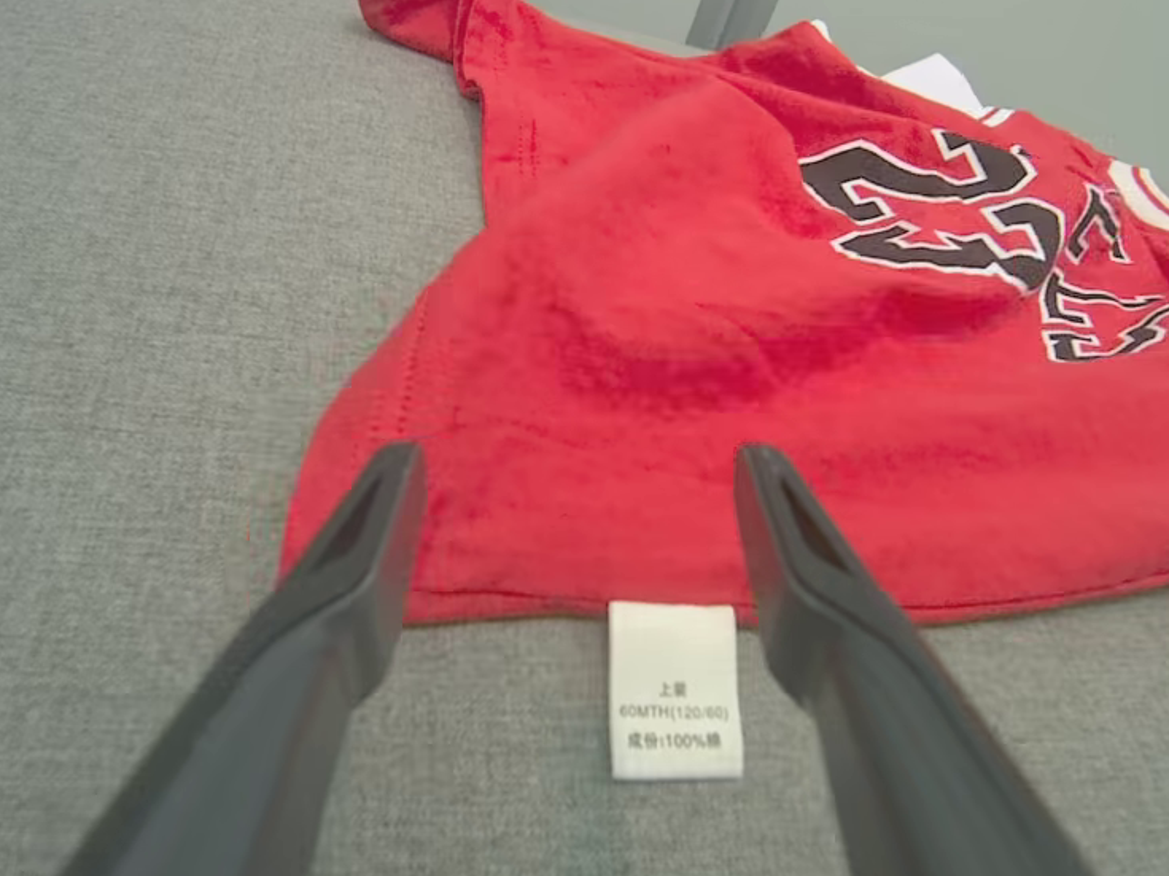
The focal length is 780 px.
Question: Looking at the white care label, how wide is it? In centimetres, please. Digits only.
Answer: 2.6

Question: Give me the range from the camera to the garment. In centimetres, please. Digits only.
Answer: 20.4

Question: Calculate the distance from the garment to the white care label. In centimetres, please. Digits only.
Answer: 10.6

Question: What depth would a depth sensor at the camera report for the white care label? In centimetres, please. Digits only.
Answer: 14.6

